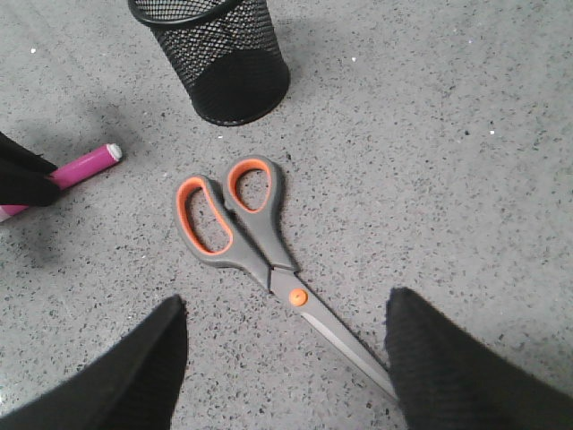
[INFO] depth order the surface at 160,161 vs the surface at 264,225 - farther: surface at 160,161
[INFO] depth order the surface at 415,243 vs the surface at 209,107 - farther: surface at 209,107
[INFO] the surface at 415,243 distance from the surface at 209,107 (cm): 18.4
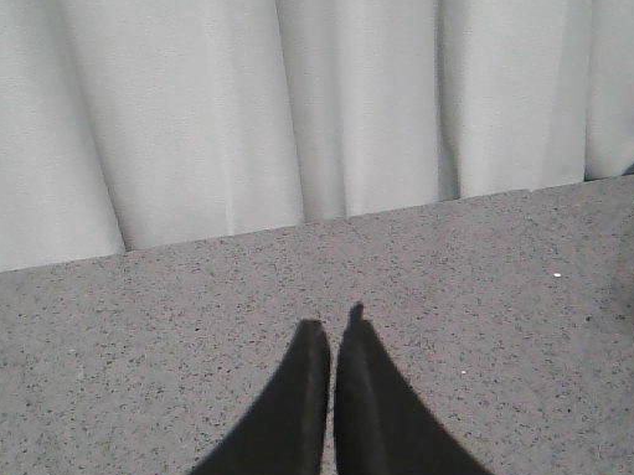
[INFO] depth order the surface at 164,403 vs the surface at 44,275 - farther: surface at 44,275
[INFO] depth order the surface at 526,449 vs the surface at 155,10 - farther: surface at 155,10
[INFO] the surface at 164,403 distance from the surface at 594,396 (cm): 27.1
